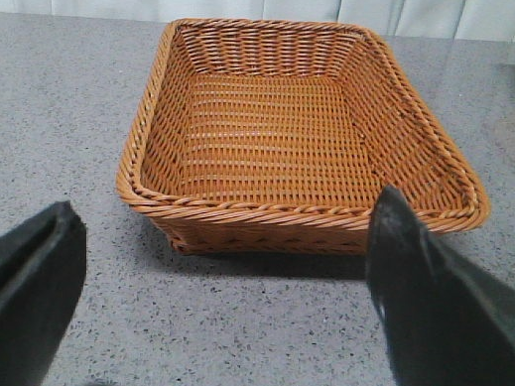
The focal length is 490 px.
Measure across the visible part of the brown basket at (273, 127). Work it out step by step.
Physical span ≈ 24.1 cm
Edges: (129, 135), (449, 137)
Span in pixels = √((449 − 129)² + (137 − 135)²) = 320 px
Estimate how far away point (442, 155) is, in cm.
36.2
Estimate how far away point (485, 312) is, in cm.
7.3
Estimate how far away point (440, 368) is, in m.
0.082
